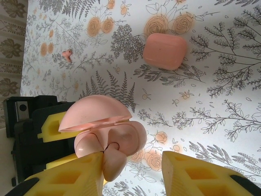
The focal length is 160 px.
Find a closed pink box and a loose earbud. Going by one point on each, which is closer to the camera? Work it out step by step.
Closed pink box: at (165, 51), depth ~ 20.8 cm
Loose earbud: at (67, 54), depth ~ 36.6 cm
Compare the depths: 20.8 < 36.6
Answer: closed pink box
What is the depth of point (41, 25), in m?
0.465
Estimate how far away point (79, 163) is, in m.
0.075
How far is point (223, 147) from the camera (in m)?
0.185
